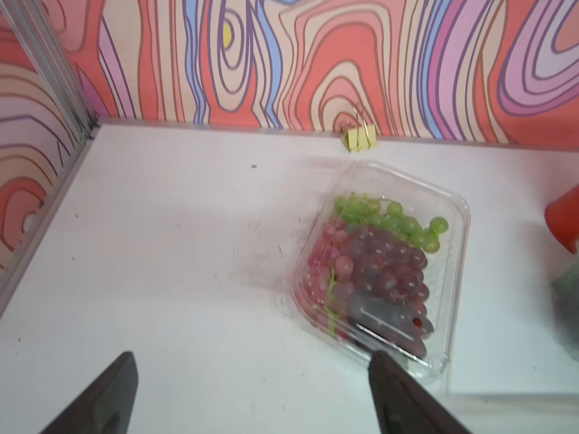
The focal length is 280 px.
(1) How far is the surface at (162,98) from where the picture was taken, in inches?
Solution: approximately 17.9 in
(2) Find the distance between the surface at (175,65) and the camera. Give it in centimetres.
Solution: approximately 41.6 cm
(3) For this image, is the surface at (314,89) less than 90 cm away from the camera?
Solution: yep
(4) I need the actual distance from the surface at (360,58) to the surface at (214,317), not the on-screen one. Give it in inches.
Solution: approximately 15.8 in
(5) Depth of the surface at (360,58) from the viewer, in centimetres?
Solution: approximately 43.3 cm
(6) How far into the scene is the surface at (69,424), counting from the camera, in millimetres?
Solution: approximately 59 mm
